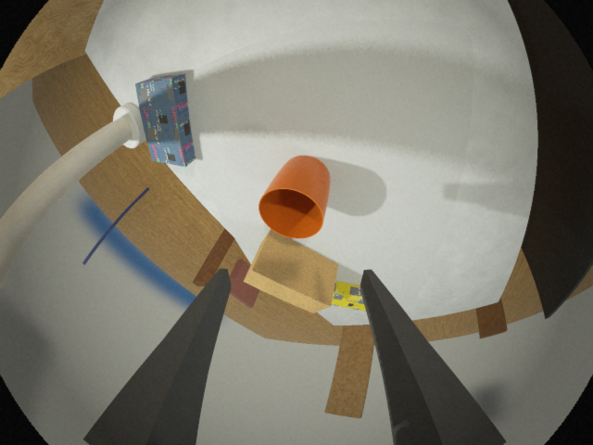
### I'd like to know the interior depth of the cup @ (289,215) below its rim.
About 8 cm.

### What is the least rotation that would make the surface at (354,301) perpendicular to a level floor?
About 89°.

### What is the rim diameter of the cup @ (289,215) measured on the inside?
About 7 cm.

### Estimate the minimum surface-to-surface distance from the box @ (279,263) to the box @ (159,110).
About 18 cm.

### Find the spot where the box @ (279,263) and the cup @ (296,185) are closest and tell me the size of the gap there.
About 10 cm.

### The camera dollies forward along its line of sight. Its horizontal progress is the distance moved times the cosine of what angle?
About 43°.

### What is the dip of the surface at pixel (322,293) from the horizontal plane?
About 90°.

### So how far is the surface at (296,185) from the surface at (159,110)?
About 23 cm.

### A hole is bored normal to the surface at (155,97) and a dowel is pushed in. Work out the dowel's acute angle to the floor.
About 90°.

